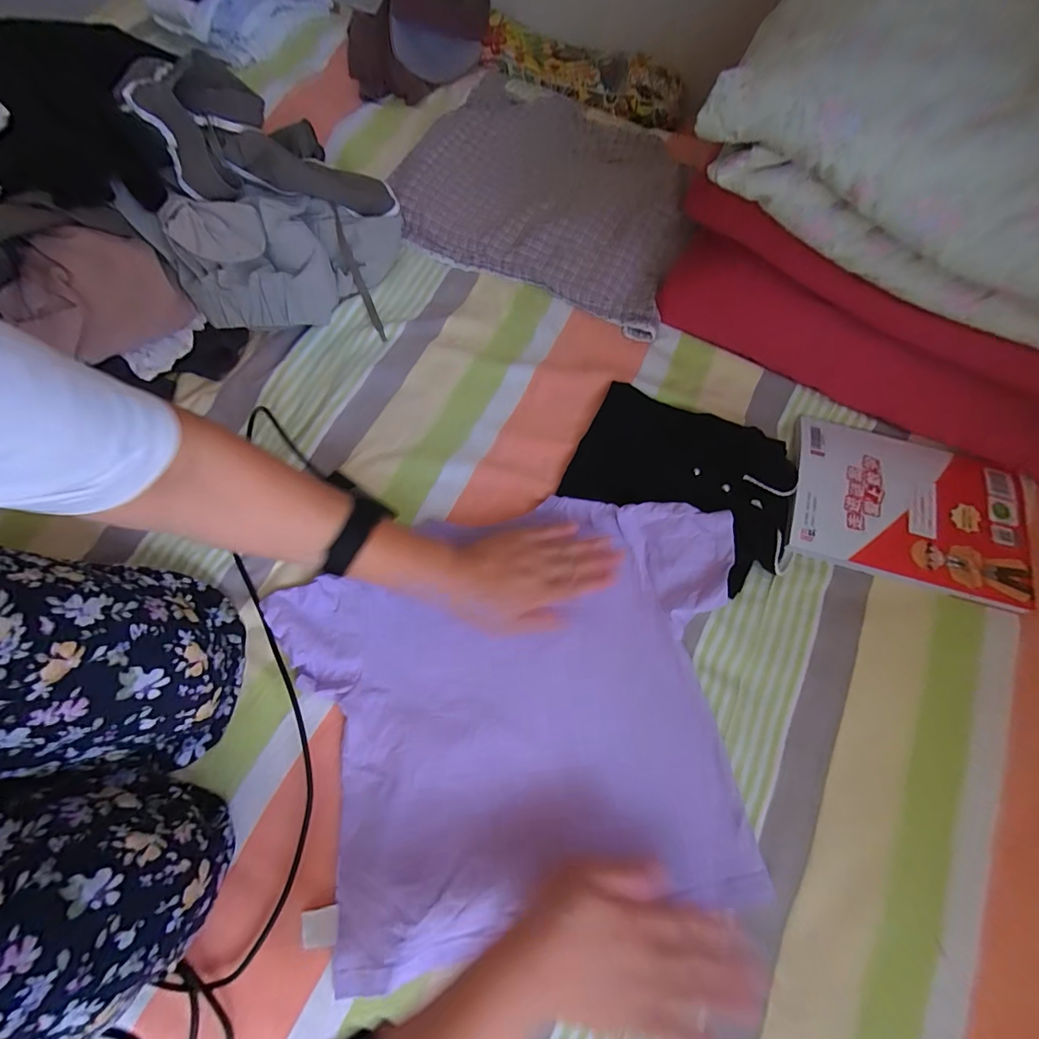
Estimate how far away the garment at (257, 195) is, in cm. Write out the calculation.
Edges: (124, 121), (380, 321)
Physical span ≈ 38.5 cm
Span in pixels = √((380 − 124)² + (321 − 121)²) = 325 px
Focal length ≈ 450 px
Distance from the camera = focal length × physical span ÷ span in pixels = 450 × 38.5 ÷ 325 = 53.3 cm
